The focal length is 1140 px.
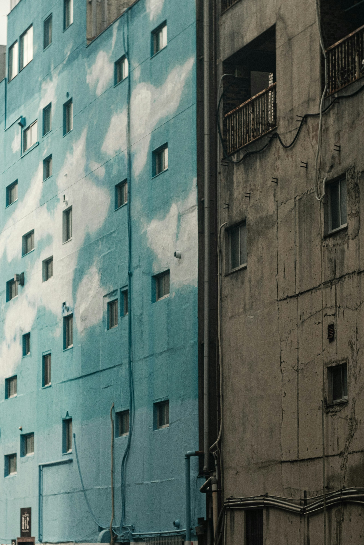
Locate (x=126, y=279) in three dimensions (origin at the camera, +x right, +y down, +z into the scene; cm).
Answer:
(-153, 21, 3185)

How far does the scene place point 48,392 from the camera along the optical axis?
3747 centimetres

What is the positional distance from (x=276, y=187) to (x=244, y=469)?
6201 mm

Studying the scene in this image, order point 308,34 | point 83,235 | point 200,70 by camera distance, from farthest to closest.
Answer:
point 83,235 → point 200,70 → point 308,34

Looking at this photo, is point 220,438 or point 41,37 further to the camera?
point 41,37

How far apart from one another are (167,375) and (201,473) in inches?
131

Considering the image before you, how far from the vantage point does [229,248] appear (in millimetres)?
26725

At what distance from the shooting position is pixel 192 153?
28366 millimetres

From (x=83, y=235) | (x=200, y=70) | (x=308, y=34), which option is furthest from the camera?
(x=83, y=235)

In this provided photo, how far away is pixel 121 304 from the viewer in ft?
105

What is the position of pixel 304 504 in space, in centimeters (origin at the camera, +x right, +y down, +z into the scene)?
(242, 458, 2229)

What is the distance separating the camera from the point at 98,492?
32789 mm

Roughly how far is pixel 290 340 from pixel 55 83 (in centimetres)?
1832

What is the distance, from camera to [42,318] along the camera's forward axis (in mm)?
38392

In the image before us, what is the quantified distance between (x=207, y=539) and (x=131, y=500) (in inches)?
193

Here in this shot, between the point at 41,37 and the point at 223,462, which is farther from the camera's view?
the point at 41,37

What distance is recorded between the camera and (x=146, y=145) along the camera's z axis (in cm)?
3126

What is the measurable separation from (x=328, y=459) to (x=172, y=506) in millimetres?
7253

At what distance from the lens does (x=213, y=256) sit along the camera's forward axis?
2735 centimetres

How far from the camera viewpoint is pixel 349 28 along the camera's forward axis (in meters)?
23.8

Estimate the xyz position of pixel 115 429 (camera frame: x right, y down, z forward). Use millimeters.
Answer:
(-1856, 4423, 31957)

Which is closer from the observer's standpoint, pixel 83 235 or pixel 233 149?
pixel 233 149

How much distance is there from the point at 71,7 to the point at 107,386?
13363mm
